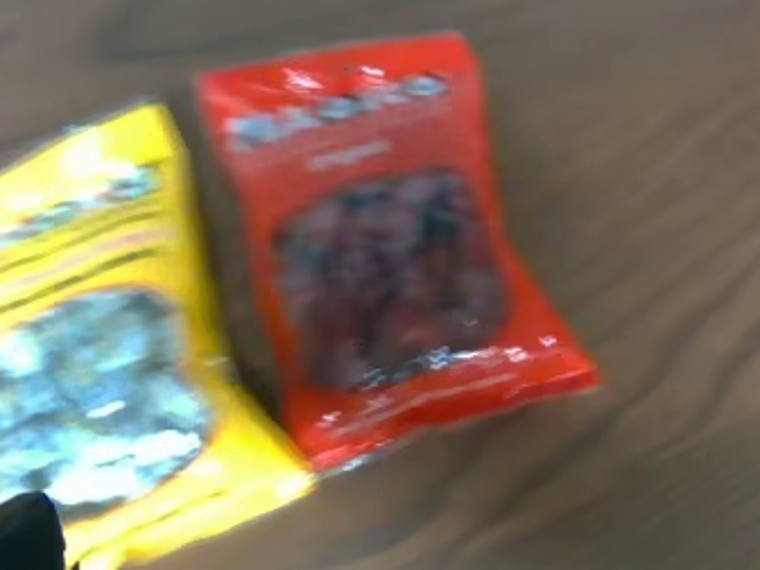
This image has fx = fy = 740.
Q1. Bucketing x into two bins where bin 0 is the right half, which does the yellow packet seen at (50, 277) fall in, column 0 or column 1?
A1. Column 1.

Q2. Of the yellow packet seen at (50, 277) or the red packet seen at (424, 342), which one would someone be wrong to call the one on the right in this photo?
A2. The yellow packet.

